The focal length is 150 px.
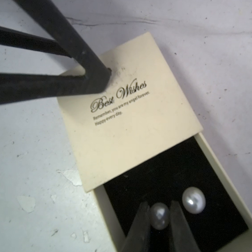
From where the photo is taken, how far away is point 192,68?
5.17 inches

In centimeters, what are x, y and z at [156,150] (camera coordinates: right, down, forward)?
(2.0, 1.4, 9.2)

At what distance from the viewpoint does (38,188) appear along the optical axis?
0.143m

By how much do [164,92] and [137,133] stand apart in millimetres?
32

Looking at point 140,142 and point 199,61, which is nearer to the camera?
point 140,142

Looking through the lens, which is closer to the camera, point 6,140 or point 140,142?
point 140,142

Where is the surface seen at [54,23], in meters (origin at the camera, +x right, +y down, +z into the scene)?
(-0.029, -0.041, 0.072)

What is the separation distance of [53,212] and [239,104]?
6.91 inches

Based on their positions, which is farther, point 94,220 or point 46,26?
point 94,220

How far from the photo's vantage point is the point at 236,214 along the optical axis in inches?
3.54

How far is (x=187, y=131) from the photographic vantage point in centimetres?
9.0

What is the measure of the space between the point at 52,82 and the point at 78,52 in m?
0.019

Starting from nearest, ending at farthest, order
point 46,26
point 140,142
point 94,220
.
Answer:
point 46,26 → point 140,142 → point 94,220

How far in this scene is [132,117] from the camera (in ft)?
0.332

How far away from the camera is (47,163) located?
146 millimetres

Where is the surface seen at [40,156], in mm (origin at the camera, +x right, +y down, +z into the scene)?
(-72, 25, 150)

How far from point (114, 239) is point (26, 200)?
8.5cm

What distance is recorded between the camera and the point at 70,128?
11.0cm

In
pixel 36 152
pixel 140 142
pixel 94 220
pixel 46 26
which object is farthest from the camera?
pixel 36 152

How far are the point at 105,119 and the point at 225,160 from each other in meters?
0.097

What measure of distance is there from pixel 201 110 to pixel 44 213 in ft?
0.493

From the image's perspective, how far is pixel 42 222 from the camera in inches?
5.31

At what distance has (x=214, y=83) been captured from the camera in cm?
12.2
